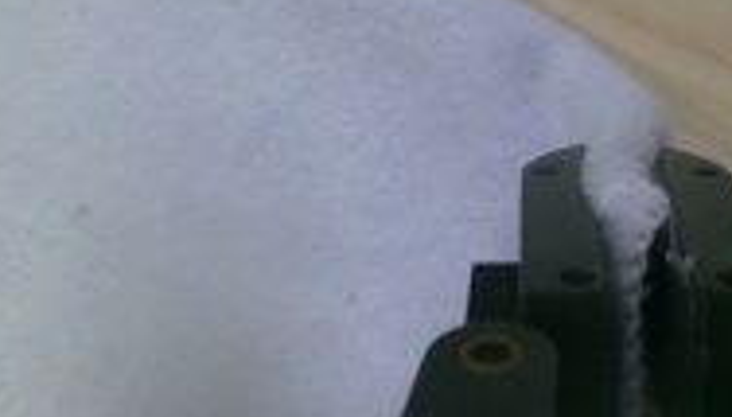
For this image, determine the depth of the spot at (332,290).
Approximately 111 mm.
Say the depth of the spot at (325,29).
Approximately 149 mm.
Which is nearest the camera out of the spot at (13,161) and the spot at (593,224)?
The spot at (593,224).
